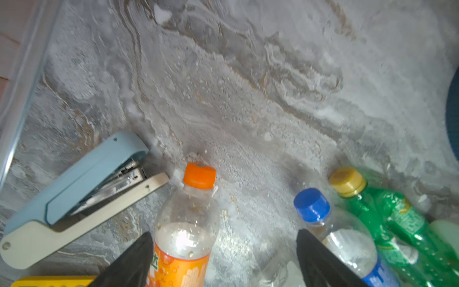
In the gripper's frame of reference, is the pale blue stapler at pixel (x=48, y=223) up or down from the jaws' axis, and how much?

It's 3.9 centimeters down in the gripper's frame.

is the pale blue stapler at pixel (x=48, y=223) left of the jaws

yes

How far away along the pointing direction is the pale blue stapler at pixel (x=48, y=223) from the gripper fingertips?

Still 4.6 centimeters.

